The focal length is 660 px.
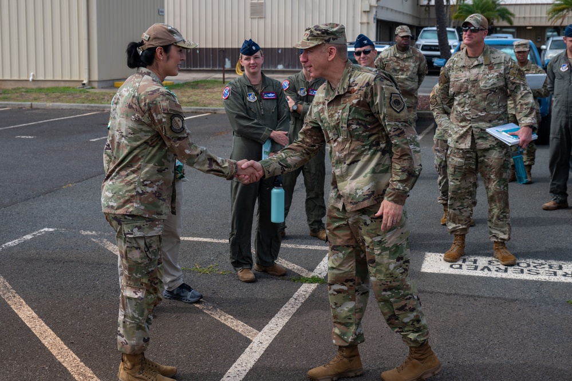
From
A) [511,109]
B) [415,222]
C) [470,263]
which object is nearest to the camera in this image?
[470,263]

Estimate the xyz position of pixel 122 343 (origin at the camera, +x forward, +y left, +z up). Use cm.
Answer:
(378, 94, -88)

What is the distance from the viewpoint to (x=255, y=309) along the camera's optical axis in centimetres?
503

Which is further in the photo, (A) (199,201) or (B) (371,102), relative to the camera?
(A) (199,201)

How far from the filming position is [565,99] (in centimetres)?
800

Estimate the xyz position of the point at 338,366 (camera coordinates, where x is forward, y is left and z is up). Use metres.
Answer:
(3.95, -0.31, -1.05)

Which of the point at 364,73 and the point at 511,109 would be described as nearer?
the point at 364,73

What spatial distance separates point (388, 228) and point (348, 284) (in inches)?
18.6

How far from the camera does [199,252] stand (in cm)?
638

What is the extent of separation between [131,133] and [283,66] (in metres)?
29.7

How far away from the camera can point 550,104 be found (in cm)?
1304

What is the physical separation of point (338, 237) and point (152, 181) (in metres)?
1.15

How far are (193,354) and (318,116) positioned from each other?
1734 millimetres

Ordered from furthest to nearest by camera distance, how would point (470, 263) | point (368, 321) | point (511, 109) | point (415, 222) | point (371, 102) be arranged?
point (511, 109), point (415, 222), point (470, 263), point (368, 321), point (371, 102)

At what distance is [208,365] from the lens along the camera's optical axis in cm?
412

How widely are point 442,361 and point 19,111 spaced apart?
16.5m

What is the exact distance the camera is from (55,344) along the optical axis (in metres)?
4.41

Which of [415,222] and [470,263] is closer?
[470,263]

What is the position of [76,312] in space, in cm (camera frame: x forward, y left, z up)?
(493, 157, -91)

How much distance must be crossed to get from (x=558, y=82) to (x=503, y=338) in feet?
15.2

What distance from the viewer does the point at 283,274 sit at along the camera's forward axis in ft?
19.0

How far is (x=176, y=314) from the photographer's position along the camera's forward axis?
194 inches

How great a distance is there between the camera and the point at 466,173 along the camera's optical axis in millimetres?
6199
